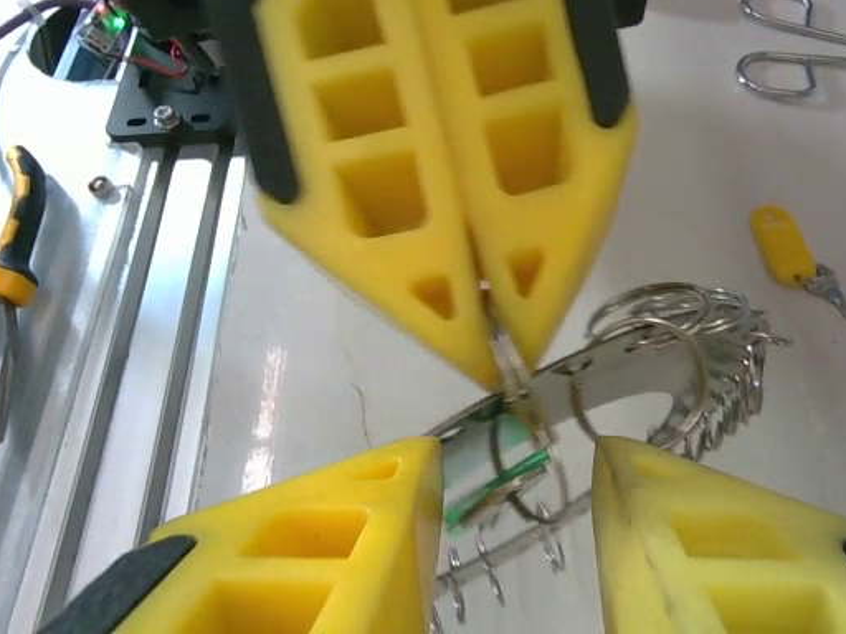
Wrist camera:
If the box drawn around the yellow key @ (782, 245) is expanded until it covers the pliers @ (10, 286) too, which vertical edge of the box stays where it was, the left or right one?
Answer:
Right.
Loading items starting from the right side of the image, is the pliers @ (10, 286) loaded after or before the yellow key @ (782, 245)?
Answer:
After.
Is the pixel column number of the silver key @ (822, 286) lower than that of the image's centre column?
Answer:
No.
